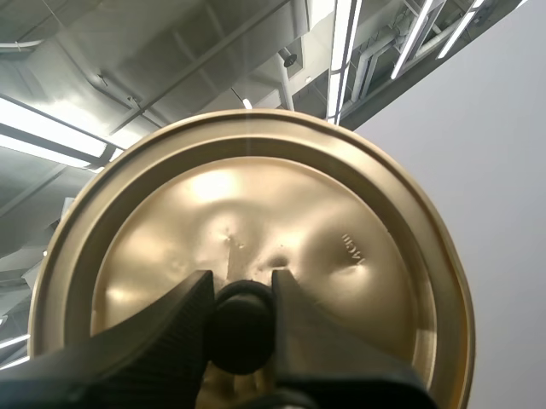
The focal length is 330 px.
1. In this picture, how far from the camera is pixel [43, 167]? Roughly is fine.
That's 1.19 m.
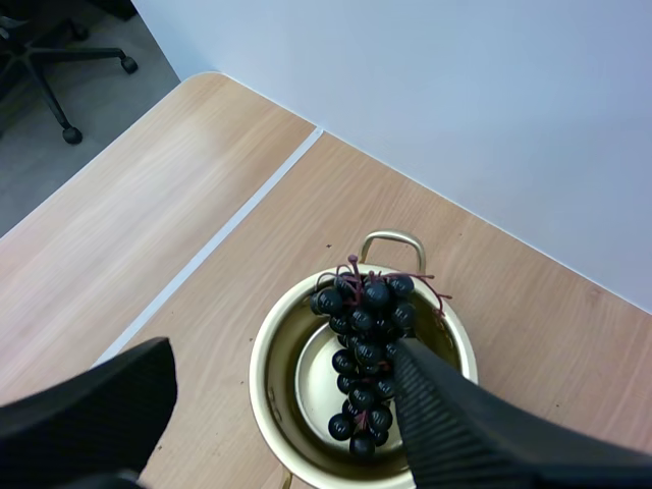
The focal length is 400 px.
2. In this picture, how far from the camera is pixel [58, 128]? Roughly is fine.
That's 1.53 m.
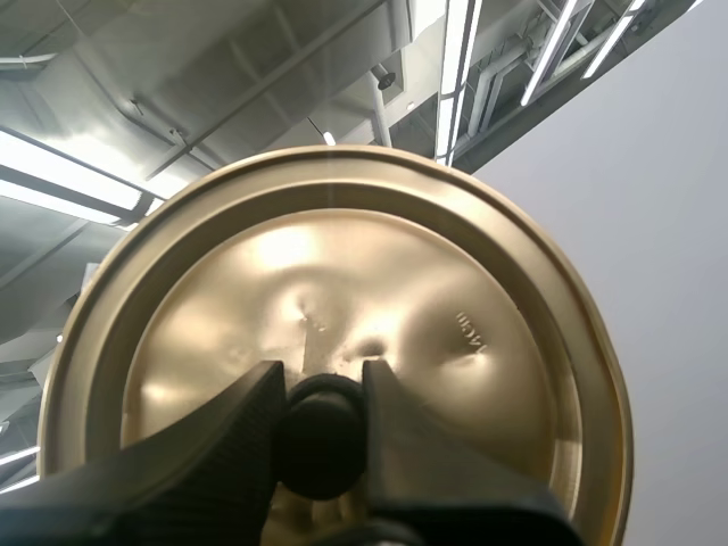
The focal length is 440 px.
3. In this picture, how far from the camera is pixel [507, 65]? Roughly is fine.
That's 1.79 m.
